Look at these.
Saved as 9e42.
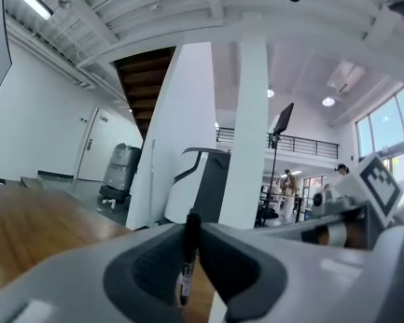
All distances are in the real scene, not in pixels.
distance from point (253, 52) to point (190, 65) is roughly 1.1 meters
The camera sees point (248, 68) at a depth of 1.0 meters.
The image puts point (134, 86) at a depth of 2.3 meters.
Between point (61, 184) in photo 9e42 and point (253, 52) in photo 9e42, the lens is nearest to point (253, 52) in photo 9e42.
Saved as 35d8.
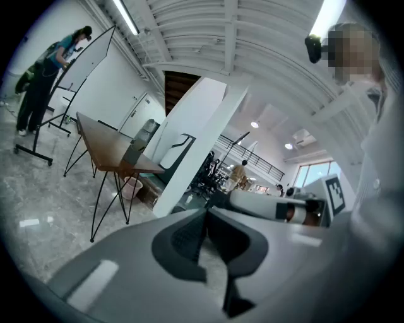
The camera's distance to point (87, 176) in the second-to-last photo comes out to 2.9 meters.
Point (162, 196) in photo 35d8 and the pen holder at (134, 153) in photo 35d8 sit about 0.9 meters from each other.
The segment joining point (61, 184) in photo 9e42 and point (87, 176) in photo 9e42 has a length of 1.1 meters.
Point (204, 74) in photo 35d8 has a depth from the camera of 1.6 meters.
